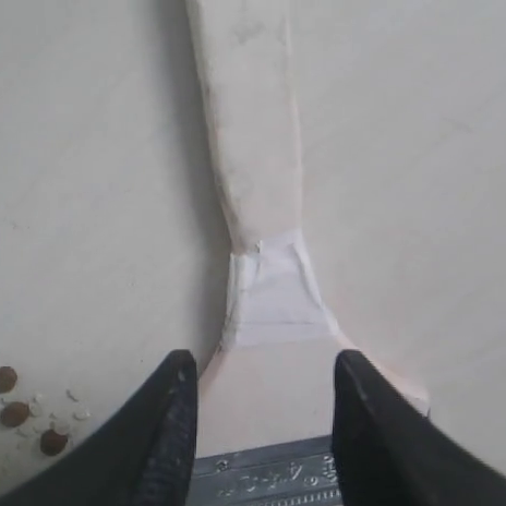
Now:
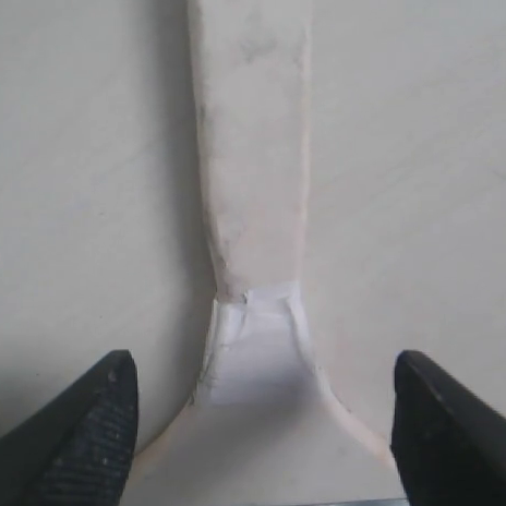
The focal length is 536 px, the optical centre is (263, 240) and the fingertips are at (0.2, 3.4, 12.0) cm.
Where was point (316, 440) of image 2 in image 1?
[330, 370]
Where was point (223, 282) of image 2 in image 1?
[237, 236]
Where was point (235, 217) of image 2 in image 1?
[242, 177]
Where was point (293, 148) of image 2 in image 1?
[285, 112]
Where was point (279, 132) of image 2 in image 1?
[272, 100]
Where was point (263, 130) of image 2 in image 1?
[259, 99]
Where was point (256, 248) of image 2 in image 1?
[263, 202]
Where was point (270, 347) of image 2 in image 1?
[283, 289]
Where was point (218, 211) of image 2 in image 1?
[228, 173]
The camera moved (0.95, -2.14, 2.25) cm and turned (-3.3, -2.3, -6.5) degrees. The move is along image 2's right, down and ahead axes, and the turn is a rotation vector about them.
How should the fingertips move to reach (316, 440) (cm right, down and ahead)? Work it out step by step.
In image 1: (330, 370)
Lens distortion: small
Corrected for the turn = (330, 370) rotated by (3.3, 2.3, 6.5) degrees = (338, 346)
Parallax in y = 346 - 440 = -94 px
Pixels from centre = 346 - 240 = 106 px
Depth = (focal length * move down - pixels from centre * move ahead) / parallax = (536 * (-2.14) - 106 * 2.25) / (-94) = (-1147.04 - 238.5) / (-94) = -1385.54 / (-94) = 14.7 cm
Right of the camera = (x - centre x) * depth / focal length = (316 - 263) * 14.7 / 536 = 1.5 cm
Down from the camera = (y - centre y) * depth / focal length = (440 - 240) * 14.7 / 536 = 5.5 cm
From the fingertips = (right, down, depth) - fingertips = (1.5, 5.5, 14.7) - (0.2, 3.4, 12.0) = (1.3, 2.1, 2.7) cm
Between the fingers? no
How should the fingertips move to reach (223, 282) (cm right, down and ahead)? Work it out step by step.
In image 1: (237, 236)
Lens distortion: small
Corrected for the turn = (237, 236) rotated by (3.3, 2.3, 6.5) degrees = (261, 203)
Parallax in y = 203 - 282 = -79 px
Pixels from centre = 203 - 240 = -37 px
Depth = (focal length * move down - pixels from centre * move ahead) / parallax = (536 * (-2.14) - (-37) * 2.25) / (-79) = (-1147.04 - (-83.25)) / (-79) = -1063.79 / (-79) = 13.5 cm
Right of the camera = (x - centre x) * depth / focal length = (223 - 263) * 13.5 / 536 = -1.0 cm
Down from the camera = (y - centre y) * depth / focal length = (282 - 240) * 13.5 / 536 = 1.1 cm
From the fingertips = (right, down, depth) - fingertips = (-1.0, 1.1, 13.5) - (0.2, 3.4, 12.0) = (-1.2, -2.3, 1.5) cm
Between the fingers? no
